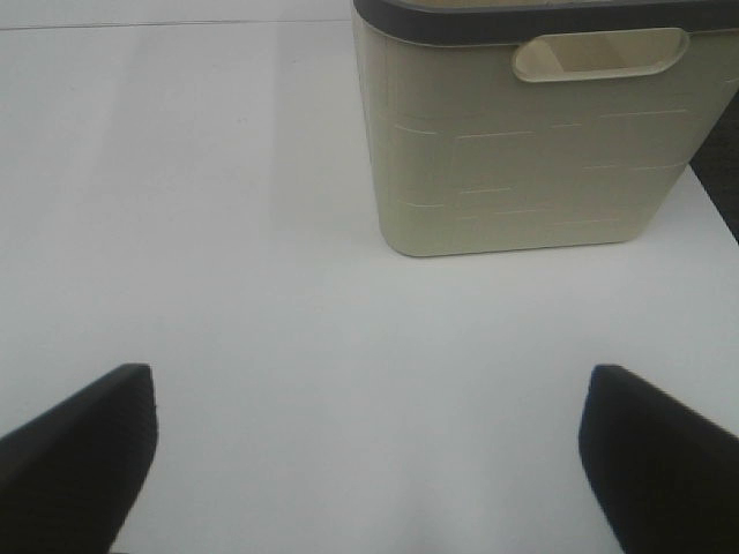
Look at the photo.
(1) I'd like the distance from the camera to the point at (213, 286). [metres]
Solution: 0.432
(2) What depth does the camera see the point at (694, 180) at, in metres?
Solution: 0.518
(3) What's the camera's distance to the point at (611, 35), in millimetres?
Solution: 344
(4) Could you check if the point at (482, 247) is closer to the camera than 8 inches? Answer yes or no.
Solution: no
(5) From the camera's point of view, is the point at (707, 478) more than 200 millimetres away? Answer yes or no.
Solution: no
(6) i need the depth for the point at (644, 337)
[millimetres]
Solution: 413
